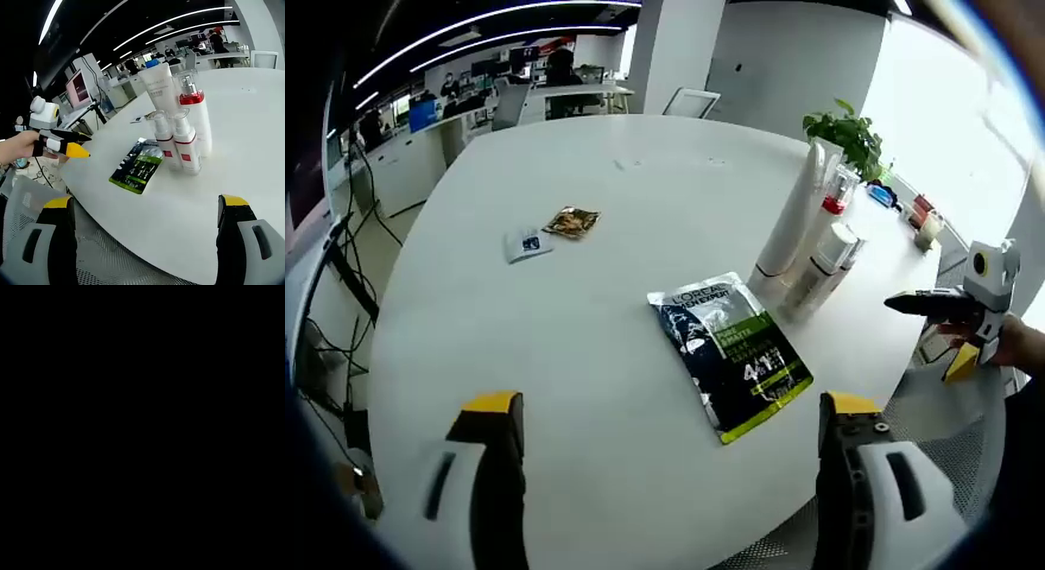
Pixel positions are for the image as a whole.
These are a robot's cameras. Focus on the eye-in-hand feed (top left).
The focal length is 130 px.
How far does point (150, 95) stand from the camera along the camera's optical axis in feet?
0.701

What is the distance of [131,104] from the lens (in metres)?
0.793

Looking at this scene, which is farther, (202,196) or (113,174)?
(113,174)

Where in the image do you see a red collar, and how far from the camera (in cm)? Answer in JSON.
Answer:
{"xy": [191, 98], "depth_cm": 16.6}

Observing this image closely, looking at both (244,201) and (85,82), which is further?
(85,82)

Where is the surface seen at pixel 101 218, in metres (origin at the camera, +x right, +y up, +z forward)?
(-0.086, -0.157, 0.216)

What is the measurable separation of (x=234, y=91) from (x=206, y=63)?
1.926 m

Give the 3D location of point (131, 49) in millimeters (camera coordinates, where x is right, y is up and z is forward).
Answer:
(-524, 4004, 4317)

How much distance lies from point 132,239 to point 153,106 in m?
0.548

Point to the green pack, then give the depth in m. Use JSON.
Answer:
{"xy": [137, 165], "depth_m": 0.297}

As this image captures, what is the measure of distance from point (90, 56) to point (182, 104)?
5195 millimetres

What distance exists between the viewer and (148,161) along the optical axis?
0.291m

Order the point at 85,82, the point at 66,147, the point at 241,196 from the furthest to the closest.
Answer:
1. the point at 85,82
2. the point at 66,147
3. the point at 241,196

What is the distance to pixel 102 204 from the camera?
0.805ft

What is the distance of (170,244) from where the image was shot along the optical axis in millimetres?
132

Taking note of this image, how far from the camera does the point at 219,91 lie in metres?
0.434

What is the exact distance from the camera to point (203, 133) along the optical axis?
7.63 inches

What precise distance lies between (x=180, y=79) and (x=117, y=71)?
5611 mm

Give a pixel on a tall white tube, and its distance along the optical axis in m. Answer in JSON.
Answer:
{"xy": [161, 93], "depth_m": 0.200}

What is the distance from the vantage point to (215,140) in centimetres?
24.9
